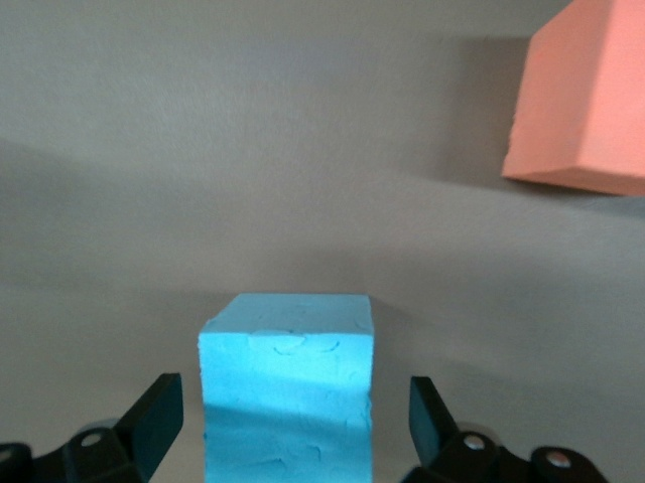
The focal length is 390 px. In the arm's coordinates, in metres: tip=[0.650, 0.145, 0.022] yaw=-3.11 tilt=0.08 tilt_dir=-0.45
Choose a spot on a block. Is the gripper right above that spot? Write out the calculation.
Block: pixel (287, 382)
Going straight down, the gripper lands at: (299, 384)
Gap right in the picture ~ 0.000 m
Gap up in the picture ~ 0.015 m
Picture right, in the arm's axes = (cos(yaw), sin(yaw)) = (cos(-3.11), sin(-3.11)) = (-1.000, -0.032)
Picture up, in the arm's axes = (-sin(yaw), cos(yaw)) = (0.032, -1.000)
Move = gap right * picture right + gap up * picture up = 0.000 * (-1.000, -0.032) + 0.015 * (0.032, -1.000) = (0.000, -0.015) m
Target = tip + move = (0.650, 0.145) + (0.000, -0.015) = (0.650, 0.130) m
Distance to move = sqrt(0.000**2 + (-0.015)**2) = 0.015 m
Lined up (within 0.02 m)? 0.015 < 0.02, so yes
